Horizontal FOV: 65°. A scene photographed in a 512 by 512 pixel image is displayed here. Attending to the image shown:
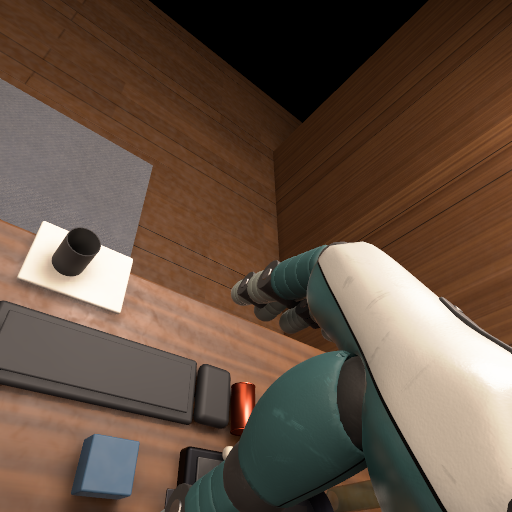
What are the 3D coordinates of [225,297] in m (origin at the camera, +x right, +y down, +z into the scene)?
(-0.173, 0.235, 2.252)

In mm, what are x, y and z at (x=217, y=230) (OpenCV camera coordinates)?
(-243, -161, 2506)

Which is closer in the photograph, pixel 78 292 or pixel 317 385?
pixel 317 385

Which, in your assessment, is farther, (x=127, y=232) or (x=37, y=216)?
(x=127, y=232)

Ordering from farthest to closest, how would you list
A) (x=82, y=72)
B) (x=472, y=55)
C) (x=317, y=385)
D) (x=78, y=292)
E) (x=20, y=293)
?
(x=82, y=72) → (x=472, y=55) → (x=78, y=292) → (x=20, y=293) → (x=317, y=385)

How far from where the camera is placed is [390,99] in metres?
2.539

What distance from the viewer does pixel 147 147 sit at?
2.465 meters

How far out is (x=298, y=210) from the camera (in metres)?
2.854

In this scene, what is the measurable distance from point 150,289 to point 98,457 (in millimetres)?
409

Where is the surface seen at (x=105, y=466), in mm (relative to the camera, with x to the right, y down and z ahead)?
(-260, 364, 687)

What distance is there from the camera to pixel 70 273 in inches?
33.50

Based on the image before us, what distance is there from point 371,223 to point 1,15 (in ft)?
7.765

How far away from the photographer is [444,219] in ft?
6.065

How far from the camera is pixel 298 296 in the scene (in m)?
0.169

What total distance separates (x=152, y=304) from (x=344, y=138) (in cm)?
220.1

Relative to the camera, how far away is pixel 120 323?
897mm

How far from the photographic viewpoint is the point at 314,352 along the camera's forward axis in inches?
51.17

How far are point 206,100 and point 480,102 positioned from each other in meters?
2.056

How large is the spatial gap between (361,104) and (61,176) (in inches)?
78.79

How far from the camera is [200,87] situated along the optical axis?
3.297 metres

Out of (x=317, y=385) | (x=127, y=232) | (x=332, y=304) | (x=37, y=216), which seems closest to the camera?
(x=317, y=385)

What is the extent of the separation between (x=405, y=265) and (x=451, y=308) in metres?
1.935

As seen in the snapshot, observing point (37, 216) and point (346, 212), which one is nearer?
point (37, 216)
